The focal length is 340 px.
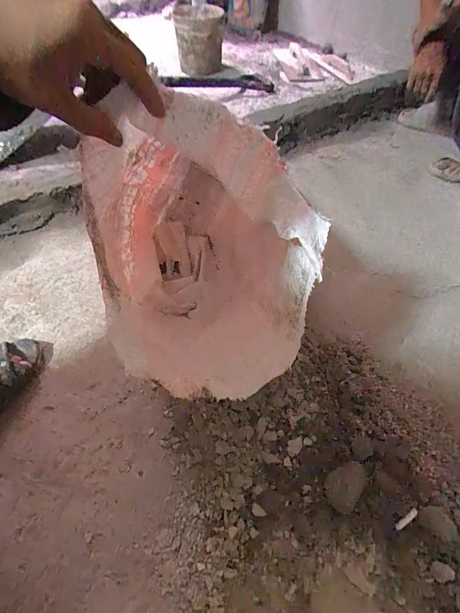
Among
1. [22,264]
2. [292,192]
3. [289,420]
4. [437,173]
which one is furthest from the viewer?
[437,173]

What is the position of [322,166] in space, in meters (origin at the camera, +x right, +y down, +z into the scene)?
(0.288, -0.435, 1.047)

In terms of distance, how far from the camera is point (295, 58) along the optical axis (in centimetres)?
146.2

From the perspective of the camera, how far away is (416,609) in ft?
1.32

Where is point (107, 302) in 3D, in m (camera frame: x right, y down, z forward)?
(-0.124, -0.004, 0.340)

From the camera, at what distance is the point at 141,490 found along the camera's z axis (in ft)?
1.56

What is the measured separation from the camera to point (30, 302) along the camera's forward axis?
0.68 metres

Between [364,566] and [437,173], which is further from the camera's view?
[437,173]

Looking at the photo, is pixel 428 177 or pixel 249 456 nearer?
pixel 249 456

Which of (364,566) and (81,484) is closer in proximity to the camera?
(364,566)

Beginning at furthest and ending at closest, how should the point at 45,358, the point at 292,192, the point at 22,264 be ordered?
the point at 22,264, the point at 45,358, the point at 292,192

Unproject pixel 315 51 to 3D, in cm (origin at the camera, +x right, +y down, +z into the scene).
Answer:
(36.4, -108.6, 143.1)

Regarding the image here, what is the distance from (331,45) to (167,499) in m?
1.63

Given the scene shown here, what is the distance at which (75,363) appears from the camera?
595mm

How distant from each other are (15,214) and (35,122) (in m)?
0.37

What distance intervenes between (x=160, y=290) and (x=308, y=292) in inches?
13.09

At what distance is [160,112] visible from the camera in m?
0.29

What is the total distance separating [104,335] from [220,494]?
0.35m

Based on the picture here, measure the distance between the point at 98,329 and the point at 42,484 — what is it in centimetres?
26.2

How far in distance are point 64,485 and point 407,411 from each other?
52.9 cm

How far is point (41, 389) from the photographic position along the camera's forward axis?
56.0 cm

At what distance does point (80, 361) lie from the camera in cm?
59.4

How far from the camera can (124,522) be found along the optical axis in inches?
17.87
